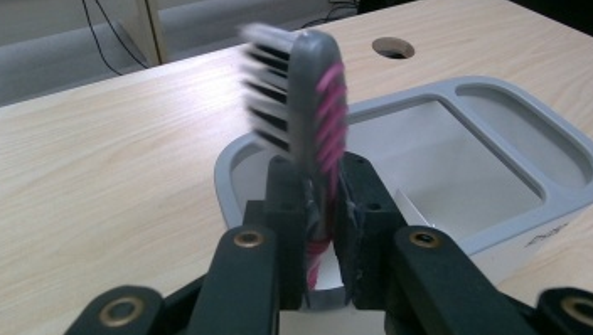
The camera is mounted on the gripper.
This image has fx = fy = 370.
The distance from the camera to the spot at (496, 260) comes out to 14.1 centimetres.
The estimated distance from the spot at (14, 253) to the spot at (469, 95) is 28.0 centimetres.
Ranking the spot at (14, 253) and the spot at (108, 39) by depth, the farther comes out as the spot at (108, 39).
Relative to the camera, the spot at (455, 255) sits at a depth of 6.8 centimetres.
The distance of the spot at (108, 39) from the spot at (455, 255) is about 170.2 centimetres.
